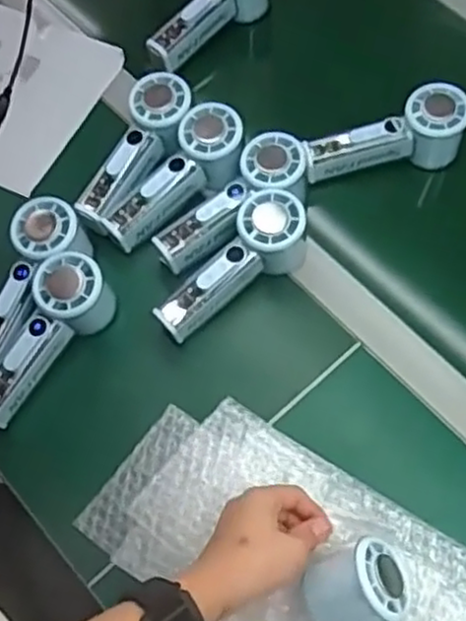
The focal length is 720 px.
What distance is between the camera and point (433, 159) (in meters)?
0.702

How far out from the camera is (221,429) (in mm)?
566

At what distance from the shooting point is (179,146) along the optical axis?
2.164 ft

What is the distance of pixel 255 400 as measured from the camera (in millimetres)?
637

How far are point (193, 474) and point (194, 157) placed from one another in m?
0.280

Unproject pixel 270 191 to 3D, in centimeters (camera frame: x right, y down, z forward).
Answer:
(3.2, -10.0, 61.4)

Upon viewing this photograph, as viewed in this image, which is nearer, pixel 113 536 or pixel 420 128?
pixel 113 536

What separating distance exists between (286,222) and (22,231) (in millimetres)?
226

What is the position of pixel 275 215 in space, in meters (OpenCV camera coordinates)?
(0.036, -0.079, 0.607)

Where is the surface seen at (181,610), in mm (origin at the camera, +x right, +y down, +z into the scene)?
(-29, 174, 406)

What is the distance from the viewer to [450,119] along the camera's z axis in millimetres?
643

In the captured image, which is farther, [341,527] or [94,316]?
[94,316]

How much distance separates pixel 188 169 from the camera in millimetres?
652

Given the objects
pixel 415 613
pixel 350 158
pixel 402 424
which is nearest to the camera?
pixel 415 613

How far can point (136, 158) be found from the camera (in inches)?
26.16

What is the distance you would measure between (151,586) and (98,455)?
0.230m

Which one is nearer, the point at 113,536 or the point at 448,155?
the point at 113,536

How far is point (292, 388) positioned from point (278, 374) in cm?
1.9

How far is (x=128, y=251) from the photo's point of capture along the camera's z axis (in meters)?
0.661

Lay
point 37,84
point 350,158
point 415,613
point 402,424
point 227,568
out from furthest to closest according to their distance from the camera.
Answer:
point 37,84 → point 350,158 → point 402,424 → point 415,613 → point 227,568

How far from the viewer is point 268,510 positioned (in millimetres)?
478

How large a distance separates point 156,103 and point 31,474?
1.150 ft

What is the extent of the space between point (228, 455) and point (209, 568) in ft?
0.411
